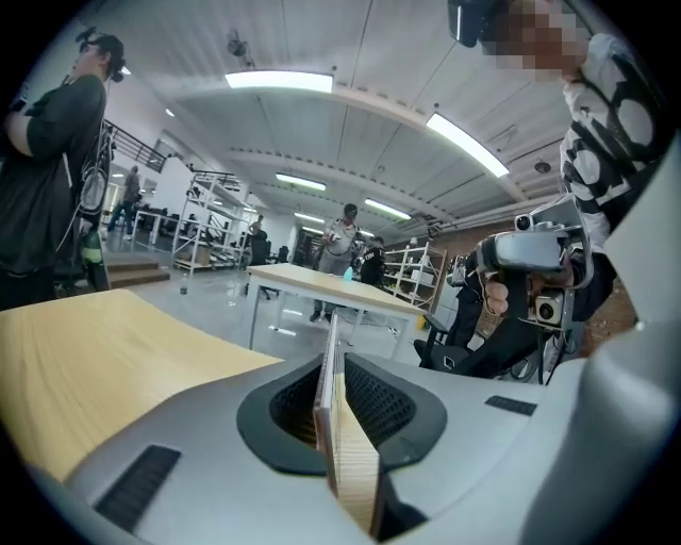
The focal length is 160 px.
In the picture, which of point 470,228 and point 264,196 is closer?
point 470,228

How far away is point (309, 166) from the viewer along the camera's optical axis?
3036 mm

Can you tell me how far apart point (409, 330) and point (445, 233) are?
13.478 feet

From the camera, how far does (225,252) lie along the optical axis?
3.70 metres

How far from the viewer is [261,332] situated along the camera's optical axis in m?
1.55

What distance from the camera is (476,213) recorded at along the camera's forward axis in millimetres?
2907

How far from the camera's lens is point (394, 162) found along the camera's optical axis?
2.37 meters

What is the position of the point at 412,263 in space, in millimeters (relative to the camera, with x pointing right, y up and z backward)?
(1974, 345, -4117)

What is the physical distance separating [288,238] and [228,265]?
2.08 m

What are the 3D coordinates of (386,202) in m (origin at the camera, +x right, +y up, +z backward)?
(1.233, 1.907, -3.869)

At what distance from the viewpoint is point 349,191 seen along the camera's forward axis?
12.467 ft

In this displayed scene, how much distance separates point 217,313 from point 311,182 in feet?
10.14

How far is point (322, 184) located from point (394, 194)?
1.62 metres

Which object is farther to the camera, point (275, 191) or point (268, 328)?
point (275, 191)

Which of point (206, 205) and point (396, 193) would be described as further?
point (396, 193)

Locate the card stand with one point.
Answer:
[348, 452]

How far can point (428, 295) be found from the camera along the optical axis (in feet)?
12.77

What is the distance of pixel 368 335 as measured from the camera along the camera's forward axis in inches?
92.34
